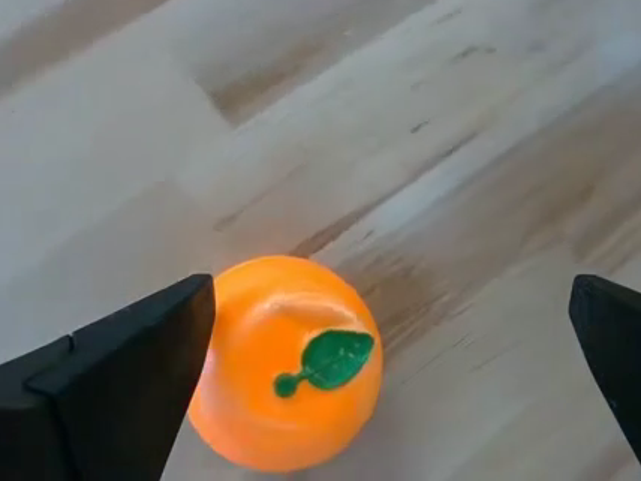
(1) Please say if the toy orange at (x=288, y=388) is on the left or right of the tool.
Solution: Left, that's it.
